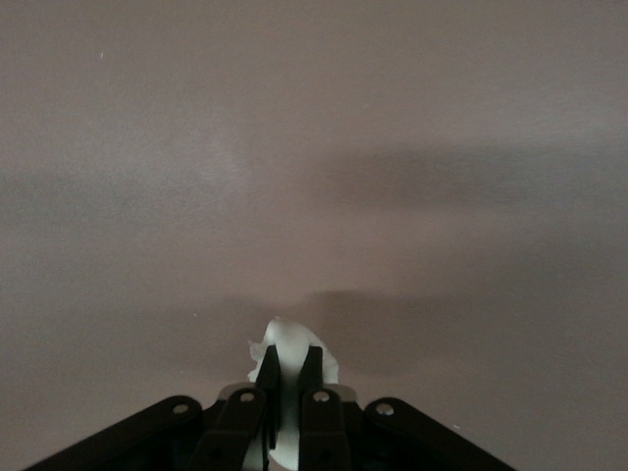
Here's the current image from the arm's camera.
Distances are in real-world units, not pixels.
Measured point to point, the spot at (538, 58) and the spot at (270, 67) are 13 centimeters apart.
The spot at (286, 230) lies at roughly 20 centimeters from the camera.
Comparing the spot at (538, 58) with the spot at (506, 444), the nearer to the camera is the spot at (538, 58).
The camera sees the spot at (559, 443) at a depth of 22 centimeters.
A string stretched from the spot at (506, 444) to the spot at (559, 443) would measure 3 centimeters.
